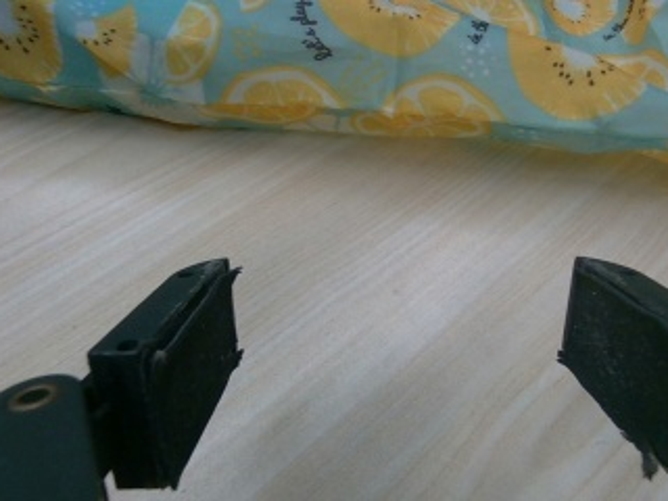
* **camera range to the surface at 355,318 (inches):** 5.8
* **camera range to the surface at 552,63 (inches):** 6.4
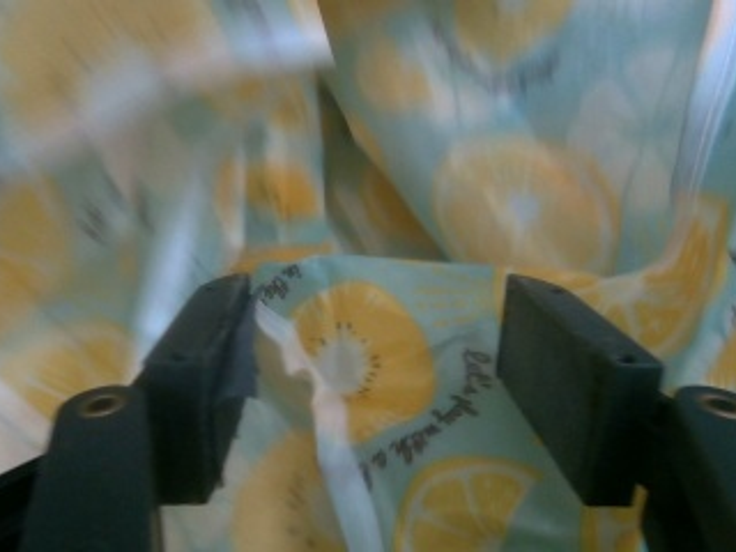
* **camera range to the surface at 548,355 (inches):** 3.6
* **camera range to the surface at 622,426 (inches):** 3.0
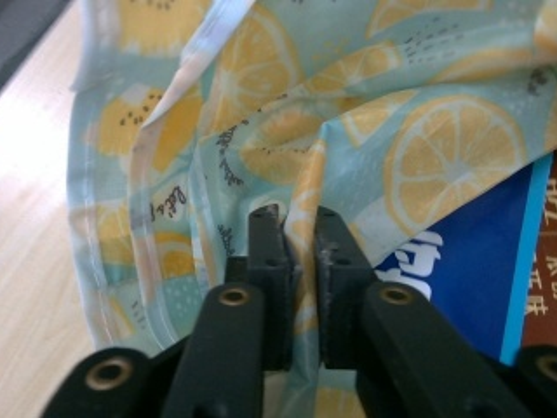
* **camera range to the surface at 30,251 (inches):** 9.6
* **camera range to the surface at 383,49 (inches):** 5.9
